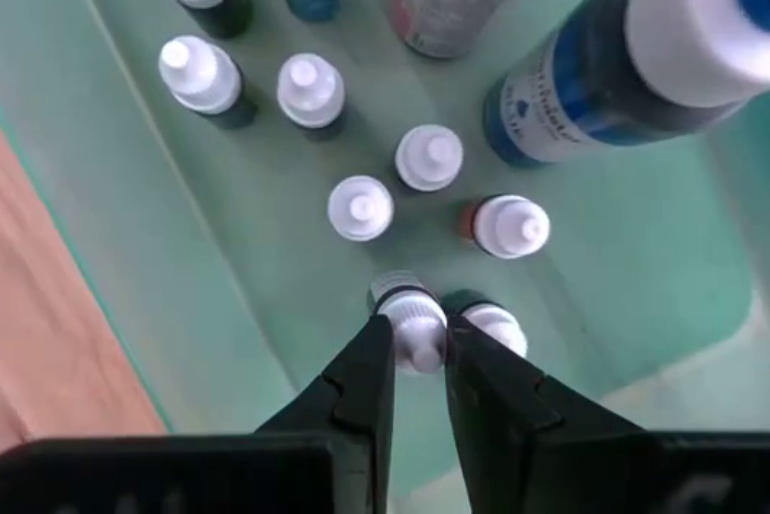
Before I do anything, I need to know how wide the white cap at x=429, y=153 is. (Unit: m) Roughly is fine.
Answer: Somewhere near 0.02 m.
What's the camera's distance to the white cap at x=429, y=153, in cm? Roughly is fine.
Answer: Maybe 13 cm.
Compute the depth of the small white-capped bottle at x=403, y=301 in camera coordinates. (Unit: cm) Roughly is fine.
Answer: I'd estimate 12 cm.
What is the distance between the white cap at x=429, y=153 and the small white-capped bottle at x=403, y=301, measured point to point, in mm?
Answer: Around 43 mm, point to point.
